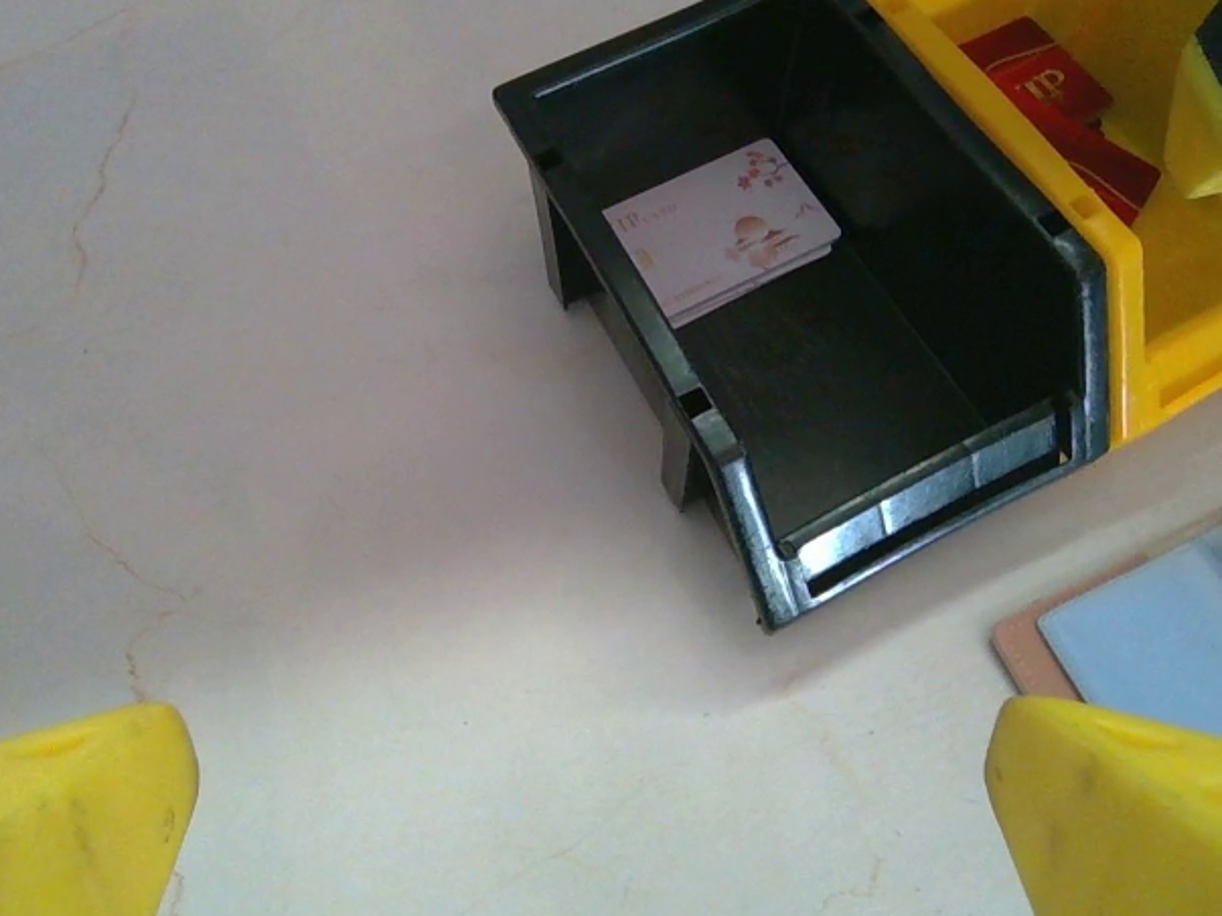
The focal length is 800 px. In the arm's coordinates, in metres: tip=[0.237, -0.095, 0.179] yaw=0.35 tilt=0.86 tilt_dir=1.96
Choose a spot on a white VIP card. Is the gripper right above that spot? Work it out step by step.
White VIP card: at (732, 223)
Spot straight below the gripper: (617, 769)
Error right in the image ≈ 0.050 m
Error up in the image ≈ 0.192 m
Image right, in the arm's axes = (cos(yaw), sin(yaw)) = (cos(0.35), sin(0.35)) = (0.939, 0.343)
Image up, in the arm's axes = (-sin(yaw), cos(yaw)) = (-0.343, 0.939)
Move = error right * image right + error up * image up = 0.050 * (0.939, 0.343) + 0.192 * (-0.343, 0.939) = (-0.019, 0.197) m
New position = tip + move = (0.237, -0.095) + (-0.019, 0.197) = (0.218, 0.102) m
Length of the move = sqrt((-0.019)^2 + 0.197^2) = 0.198 m
Lined up (within 0.02 m)? 0.198 >= 0.02, so no
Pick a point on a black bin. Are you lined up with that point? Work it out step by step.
Black bin: at (912, 379)
Spot straight below the gripper: (617, 769)
Error right in the image ≈ 0.109 m
Error up in the image ≈ 0.127 m
Image right, in the arm's axes = (cos(yaw), sin(yaw)) = (cos(0.35), sin(0.35)) = (0.939, 0.343)
Image up, in the arm's axes = (-sin(yaw), cos(yaw)) = (-0.343, 0.939)
Move = error right * image right + error up * image up = 0.109 * (0.939, 0.343) + 0.127 * (-0.343, 0.939) = (0.059, 0.157) m
New position = tip + move = (0.237, -0.095) + (0.059, 0.157) = (0.296, 0.062) m
Length of the move = sqrt(0.059^2 + 0.157^2) = 0.168 m
Lined up (within 0.02 m)? 0.168 >= 0.02, so no
